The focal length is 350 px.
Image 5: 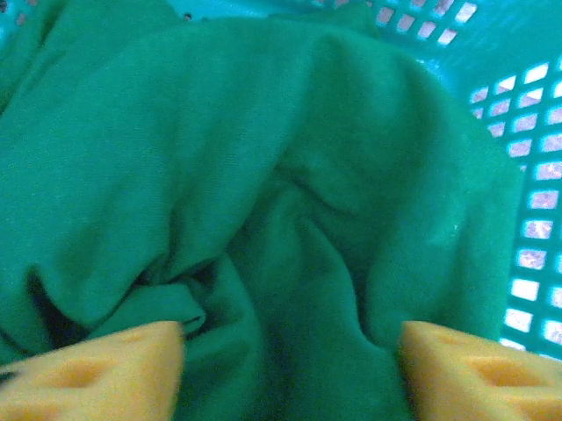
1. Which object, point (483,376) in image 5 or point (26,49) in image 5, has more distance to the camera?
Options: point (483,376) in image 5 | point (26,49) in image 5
point (26,49) in image 5
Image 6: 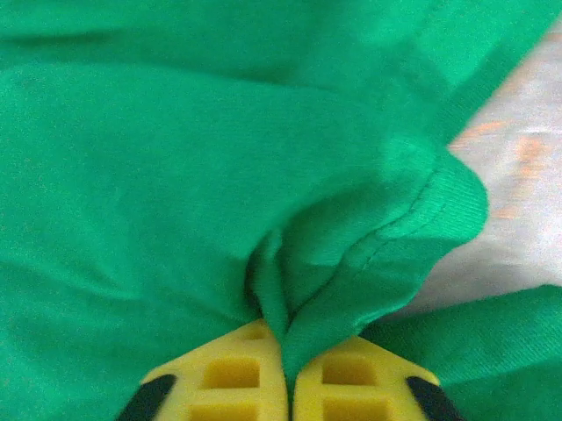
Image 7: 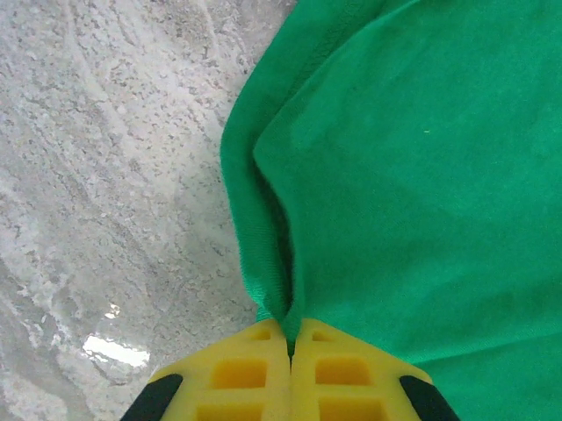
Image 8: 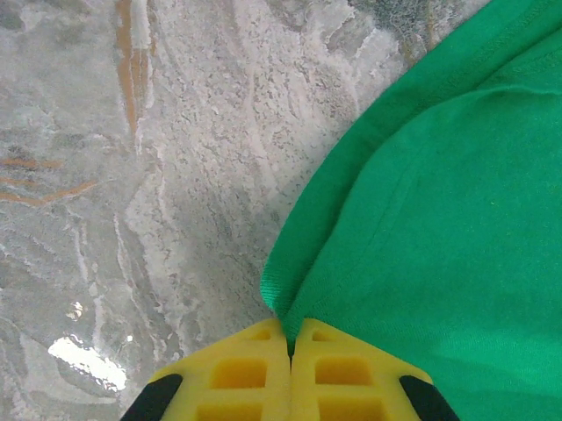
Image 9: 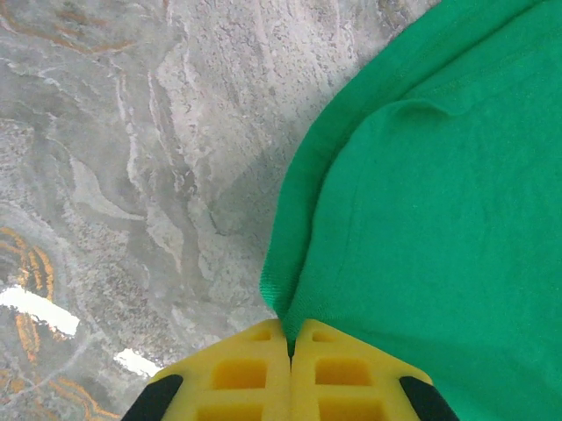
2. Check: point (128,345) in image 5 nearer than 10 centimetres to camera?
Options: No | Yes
Yes
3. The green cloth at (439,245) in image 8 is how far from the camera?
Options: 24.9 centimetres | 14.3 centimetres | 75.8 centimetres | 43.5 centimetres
14.3 centimetres
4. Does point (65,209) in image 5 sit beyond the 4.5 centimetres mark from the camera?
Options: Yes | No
Yes
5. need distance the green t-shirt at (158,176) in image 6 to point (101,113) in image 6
2.9 centimetres
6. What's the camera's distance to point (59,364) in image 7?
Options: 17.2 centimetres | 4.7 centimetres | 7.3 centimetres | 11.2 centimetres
11.2 centimetres
